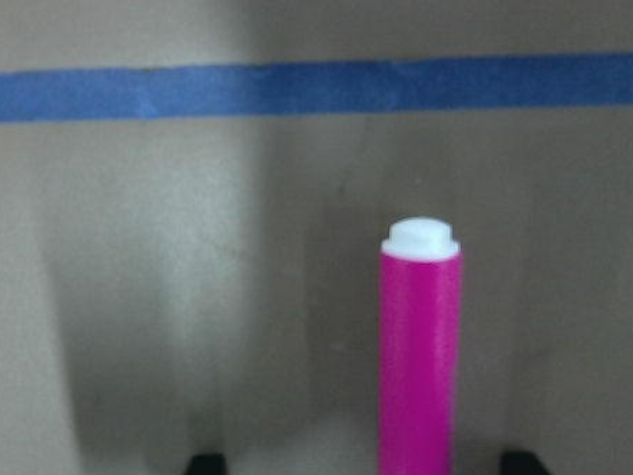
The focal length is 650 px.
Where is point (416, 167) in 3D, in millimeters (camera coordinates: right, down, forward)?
(20, -14, 133)

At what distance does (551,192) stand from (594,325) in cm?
3.1

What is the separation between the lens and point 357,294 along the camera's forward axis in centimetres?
13.6

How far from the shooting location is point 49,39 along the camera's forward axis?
128 mm

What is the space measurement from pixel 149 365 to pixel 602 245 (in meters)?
0.101

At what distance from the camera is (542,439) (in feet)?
0.479

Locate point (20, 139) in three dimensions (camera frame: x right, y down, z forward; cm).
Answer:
(-6.0, -2.0, 13.2)

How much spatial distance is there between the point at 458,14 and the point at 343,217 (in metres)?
0.045

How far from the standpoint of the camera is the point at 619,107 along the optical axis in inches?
5.18

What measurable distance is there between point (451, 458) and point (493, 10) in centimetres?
9.5

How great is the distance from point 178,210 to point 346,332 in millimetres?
44

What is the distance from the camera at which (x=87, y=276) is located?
0.139m

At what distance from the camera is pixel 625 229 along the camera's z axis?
0.448ft

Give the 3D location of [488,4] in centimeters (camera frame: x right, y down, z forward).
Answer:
(3.3, -4.5, 12.7)

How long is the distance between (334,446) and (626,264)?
7.4cm

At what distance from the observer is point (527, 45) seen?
12.9 cm

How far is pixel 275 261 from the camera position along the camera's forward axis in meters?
0.136

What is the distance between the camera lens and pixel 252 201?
0.442 feet
